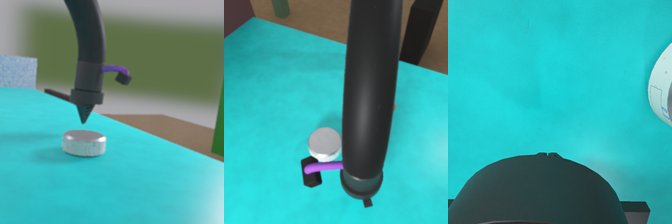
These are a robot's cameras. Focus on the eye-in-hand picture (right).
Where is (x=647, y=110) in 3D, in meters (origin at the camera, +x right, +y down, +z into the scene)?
(0.080, -0.001, 0.151)

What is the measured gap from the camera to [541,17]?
0.118 meters

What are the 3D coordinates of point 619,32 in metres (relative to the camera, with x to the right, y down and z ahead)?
(0.044, -0.060, 0.124)

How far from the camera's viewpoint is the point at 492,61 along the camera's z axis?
129mm

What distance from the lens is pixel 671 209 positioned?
0.677 ft

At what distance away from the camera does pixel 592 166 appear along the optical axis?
17.4cm

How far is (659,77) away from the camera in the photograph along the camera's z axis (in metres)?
0.122

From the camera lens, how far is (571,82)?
13.8 cm

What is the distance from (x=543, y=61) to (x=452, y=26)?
2.70 inches

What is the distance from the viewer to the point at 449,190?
0.593 ft

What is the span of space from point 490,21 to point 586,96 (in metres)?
0.093

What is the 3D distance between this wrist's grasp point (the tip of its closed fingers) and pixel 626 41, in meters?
0.108

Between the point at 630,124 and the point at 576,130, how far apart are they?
5.1 centimetres

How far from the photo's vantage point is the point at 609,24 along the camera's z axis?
12.2cm

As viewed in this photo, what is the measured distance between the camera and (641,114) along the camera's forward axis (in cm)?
15.2

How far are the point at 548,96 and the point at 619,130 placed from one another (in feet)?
0.246

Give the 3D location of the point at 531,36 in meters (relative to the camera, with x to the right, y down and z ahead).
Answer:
(-0.021, -0.056, 0.123)

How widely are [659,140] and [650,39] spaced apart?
0.315ft

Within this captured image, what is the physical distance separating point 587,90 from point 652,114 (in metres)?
0.066
